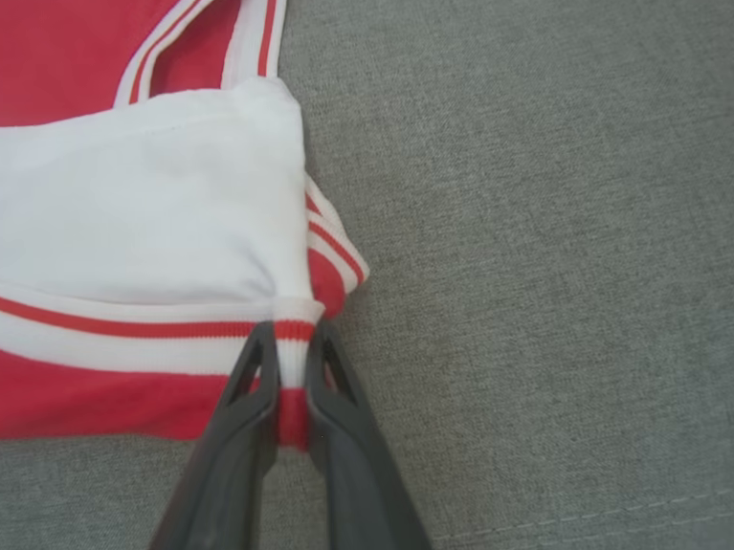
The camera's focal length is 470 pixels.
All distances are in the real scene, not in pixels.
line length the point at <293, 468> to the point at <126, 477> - 51 mm
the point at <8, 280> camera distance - 132 mm
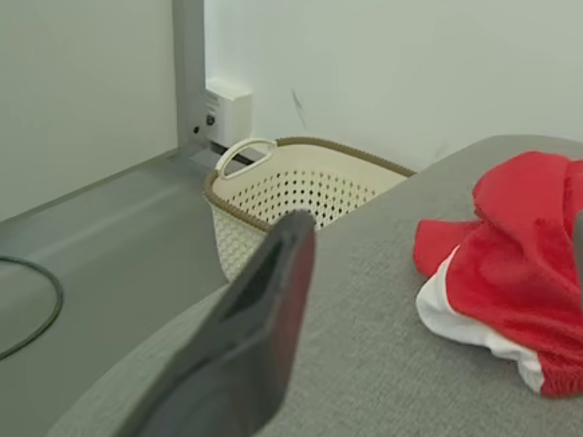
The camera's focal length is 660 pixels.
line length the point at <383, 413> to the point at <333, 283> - 96 mm
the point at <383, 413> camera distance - 285 mm
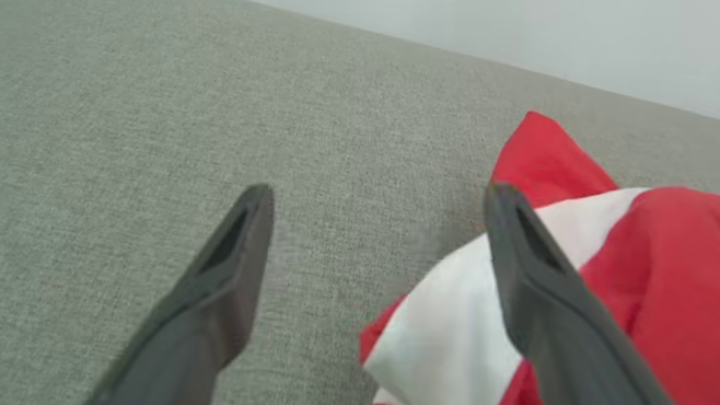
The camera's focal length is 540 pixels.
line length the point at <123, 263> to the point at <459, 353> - 129 mm
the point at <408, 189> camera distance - 255 mm
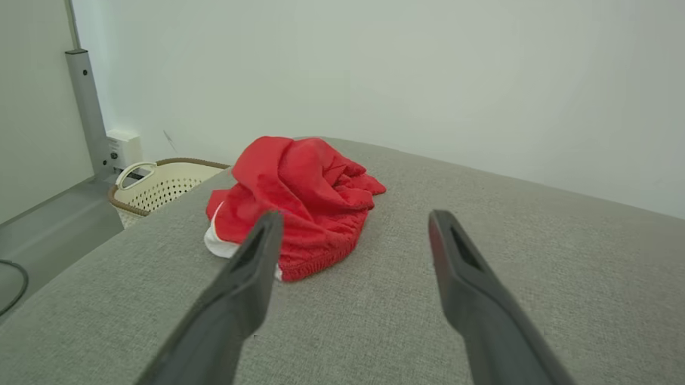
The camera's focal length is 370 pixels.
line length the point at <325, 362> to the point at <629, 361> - 194 mm
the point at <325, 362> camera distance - 223 mm
